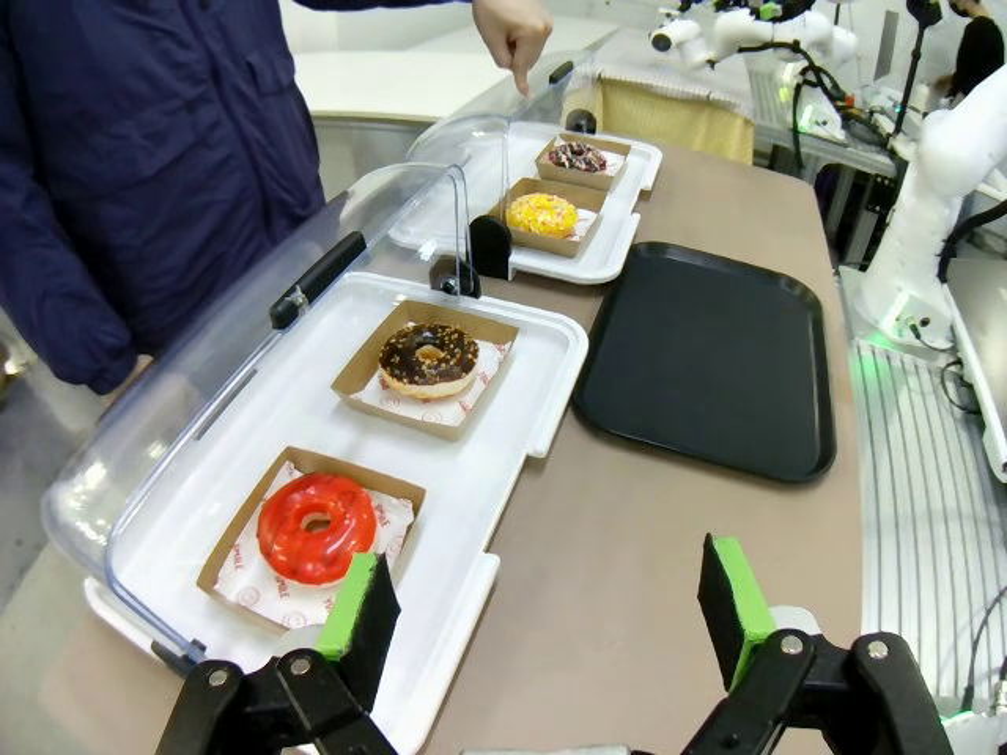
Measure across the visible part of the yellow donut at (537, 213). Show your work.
Physical size ≈ 8.8 cm
Edge pixels: (509, 209), (576, 220)
Size in the image = √((576 − 509)² + (220 − 209)²) = 68 px
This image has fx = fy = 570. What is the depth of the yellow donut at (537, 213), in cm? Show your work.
Distance = focal length × physical size ÷ size in the image = 570 × 8.8 ÷ 68 = 73.8 cm
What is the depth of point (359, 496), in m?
0.419
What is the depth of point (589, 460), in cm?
48.7
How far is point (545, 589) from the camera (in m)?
0.402
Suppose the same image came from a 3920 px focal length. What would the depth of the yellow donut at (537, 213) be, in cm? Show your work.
Distance = focal length × physical size ÷ size in the image = 3920 × 8.8 ÷ 68 = 507.3 cm
